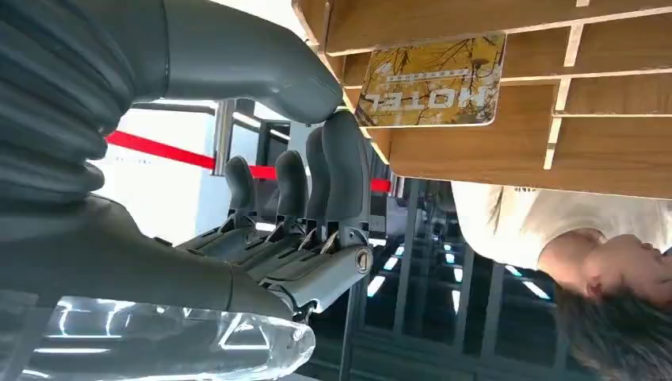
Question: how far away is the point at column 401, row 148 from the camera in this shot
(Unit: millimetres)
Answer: 238 millimeters

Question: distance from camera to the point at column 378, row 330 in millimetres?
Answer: 3452 millimeters

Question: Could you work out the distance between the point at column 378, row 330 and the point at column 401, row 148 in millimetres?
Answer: 3532 millimeters

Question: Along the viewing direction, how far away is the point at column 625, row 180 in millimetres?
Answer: 177 millimeters

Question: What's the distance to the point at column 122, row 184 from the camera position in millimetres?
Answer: 3156 millimeters

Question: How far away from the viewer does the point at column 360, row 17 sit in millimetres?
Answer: 152 millimeters

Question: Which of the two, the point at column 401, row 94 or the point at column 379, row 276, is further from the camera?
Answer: the point at column 379, row 276

